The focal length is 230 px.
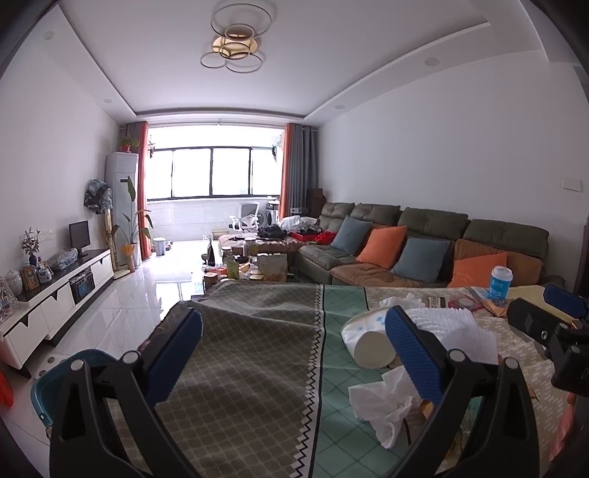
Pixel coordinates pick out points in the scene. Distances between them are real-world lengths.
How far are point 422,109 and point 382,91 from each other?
68.4 cm

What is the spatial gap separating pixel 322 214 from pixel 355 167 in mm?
849

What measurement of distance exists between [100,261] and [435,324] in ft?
9.311

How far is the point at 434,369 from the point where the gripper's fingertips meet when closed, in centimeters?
8.7

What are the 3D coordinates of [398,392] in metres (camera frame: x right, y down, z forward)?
(0.095, 0.137, 0.160)

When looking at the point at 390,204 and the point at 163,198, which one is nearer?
the point at 390,204

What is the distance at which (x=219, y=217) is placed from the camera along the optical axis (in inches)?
187.62

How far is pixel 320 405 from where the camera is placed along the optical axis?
17.7 cm

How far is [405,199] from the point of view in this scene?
216.4 centimetres

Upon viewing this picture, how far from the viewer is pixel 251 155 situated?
492.7 cm

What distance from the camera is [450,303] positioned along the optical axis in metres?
0.377

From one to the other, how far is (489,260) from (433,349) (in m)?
1.516

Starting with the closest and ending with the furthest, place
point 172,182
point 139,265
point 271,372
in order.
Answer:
point 271,372, point 139,265, point 172,182

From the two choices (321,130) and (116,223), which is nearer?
(116,223)

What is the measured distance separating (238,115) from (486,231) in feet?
11.897

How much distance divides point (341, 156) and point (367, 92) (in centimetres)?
112.9

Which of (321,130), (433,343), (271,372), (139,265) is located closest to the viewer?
(433,343)

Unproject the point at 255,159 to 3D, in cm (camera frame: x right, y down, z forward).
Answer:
(-92.1, -197.7, 497.7)

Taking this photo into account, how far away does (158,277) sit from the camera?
2.484 metres

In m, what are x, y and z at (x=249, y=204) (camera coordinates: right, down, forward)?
(-0.895, -0.775, 4.297)

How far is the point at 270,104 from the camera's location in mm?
2984

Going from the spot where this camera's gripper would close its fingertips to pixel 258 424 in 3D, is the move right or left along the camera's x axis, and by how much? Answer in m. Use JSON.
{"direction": "left", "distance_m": 0.032}

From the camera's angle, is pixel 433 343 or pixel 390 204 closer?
pixel 433 343

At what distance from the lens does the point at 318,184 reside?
13.116 feet

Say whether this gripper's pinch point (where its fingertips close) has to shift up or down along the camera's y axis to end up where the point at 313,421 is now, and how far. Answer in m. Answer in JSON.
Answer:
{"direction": "down", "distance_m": 0.124}

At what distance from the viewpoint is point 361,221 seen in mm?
2329

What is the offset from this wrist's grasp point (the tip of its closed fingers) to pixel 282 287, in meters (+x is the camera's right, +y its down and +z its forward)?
(-0.025, 0.050, 0.312)
